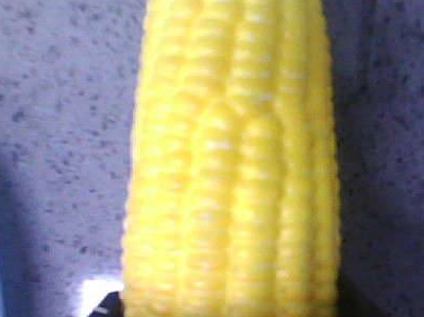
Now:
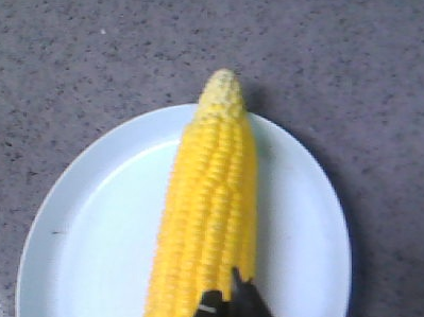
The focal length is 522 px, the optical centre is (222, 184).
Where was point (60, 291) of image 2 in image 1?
out of view
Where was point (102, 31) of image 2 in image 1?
out of view
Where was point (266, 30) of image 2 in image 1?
out of view
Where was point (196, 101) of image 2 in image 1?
out of view
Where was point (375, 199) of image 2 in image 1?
[34, 164]
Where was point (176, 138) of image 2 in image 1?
out of view
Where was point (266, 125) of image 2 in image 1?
out of view
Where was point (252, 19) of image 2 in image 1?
out of view
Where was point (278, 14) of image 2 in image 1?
out of view
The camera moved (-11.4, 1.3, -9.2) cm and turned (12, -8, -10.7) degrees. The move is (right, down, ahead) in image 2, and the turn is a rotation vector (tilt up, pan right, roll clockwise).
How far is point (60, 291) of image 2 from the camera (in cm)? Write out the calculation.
In image 1: out of view, so can't triangulate
Depth ≈ 29.8 cm
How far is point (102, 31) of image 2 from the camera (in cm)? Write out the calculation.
In image 1: out of view, so can't triangulate
Depth ≈ 36.0 cm
